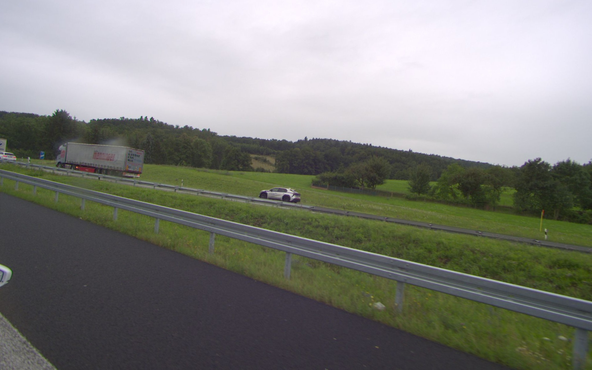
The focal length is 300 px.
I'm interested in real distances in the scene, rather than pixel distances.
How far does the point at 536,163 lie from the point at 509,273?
59974 mm

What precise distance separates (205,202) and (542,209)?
197ft

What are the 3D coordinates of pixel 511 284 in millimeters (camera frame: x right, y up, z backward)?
(4514, -1856, -6431)

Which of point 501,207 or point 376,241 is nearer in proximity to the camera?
point 376,241

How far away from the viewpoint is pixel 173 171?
2107 inches

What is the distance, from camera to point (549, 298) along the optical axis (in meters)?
5.94

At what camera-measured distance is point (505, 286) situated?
6.37 meters

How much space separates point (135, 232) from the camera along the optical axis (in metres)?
7.62

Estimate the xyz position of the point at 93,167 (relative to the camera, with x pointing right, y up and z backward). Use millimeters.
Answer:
(-28450, 3497, -42491)

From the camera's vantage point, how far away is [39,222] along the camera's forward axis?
7327mm

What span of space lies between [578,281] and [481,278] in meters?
1.82

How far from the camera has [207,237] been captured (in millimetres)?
8286

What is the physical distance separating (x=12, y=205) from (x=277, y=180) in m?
48.0

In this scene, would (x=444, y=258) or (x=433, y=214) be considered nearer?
(x=444, y=258)

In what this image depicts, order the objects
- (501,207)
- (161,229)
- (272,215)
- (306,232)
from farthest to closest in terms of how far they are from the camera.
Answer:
(501,207)
(272,215)
(306,232)
(161,229)

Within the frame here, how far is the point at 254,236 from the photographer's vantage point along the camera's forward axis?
588cm

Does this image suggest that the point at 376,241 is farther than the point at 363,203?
No

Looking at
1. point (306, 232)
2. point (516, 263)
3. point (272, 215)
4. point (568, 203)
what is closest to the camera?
point (516, 263)

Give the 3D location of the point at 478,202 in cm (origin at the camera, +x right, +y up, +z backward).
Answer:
(3208, -158, -5379)

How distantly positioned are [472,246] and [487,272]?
1.28 m

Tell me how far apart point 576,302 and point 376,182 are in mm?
52392

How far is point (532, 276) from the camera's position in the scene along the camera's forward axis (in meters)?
6.61

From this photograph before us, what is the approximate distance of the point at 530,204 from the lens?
2075 inches
